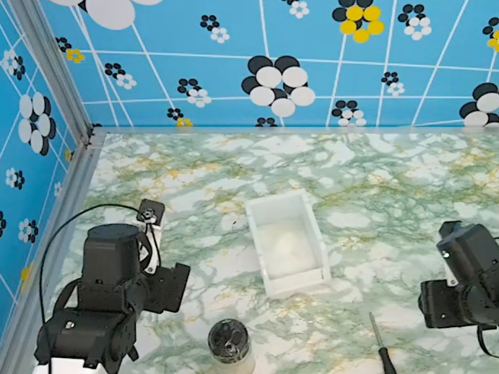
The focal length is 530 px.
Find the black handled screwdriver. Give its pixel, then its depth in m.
(382, 349), 0.894 m
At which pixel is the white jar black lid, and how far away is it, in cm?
(229, 341), 79.8 cm
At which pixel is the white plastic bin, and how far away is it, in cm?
(291, 248), 102.8 cm
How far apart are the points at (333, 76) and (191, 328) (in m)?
0.599
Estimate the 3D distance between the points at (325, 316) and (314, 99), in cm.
50.0
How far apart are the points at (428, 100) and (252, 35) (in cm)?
42.3
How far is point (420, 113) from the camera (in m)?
1.238
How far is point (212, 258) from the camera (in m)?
1.018
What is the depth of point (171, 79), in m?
1.164
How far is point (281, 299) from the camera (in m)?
0.959
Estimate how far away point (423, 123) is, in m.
1.264
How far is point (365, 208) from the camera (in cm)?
108.8
